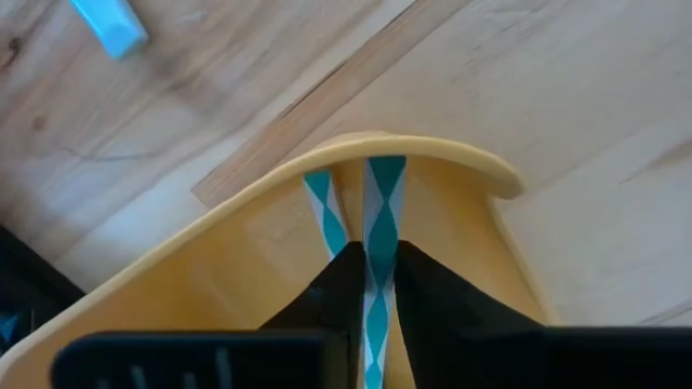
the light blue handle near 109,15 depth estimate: 5 inches
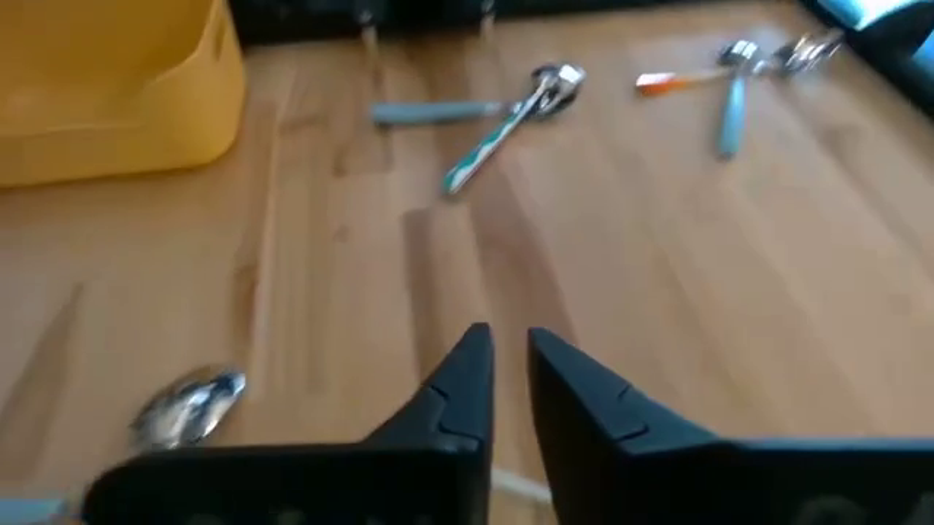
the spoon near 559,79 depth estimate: 15 inches
